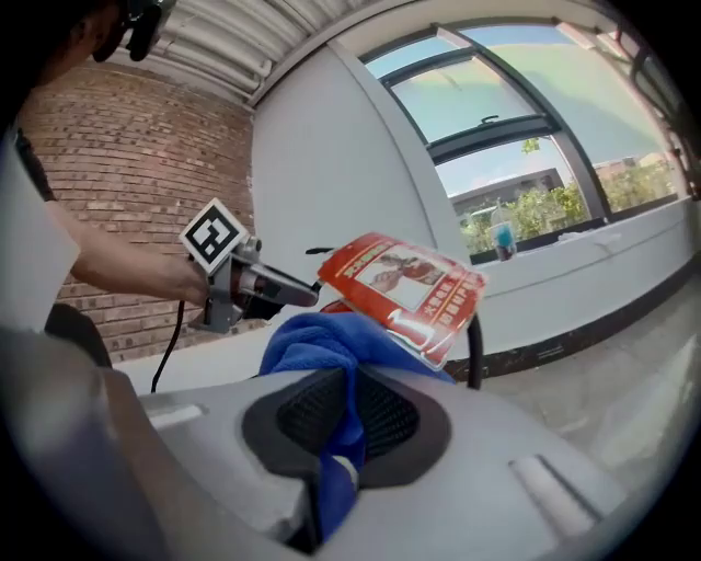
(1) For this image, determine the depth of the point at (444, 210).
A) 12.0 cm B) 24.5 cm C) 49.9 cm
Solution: C) 49.9 cm
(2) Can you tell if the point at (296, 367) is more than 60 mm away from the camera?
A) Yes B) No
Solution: A) Yes
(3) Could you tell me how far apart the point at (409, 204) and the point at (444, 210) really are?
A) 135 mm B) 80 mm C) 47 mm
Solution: A) 135 mm
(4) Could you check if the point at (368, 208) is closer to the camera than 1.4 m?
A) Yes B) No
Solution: A) Yes
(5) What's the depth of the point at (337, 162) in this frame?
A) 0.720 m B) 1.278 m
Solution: A) 0.720 m
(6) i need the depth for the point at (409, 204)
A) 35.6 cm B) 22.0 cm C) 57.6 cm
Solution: C) 57.6 cm
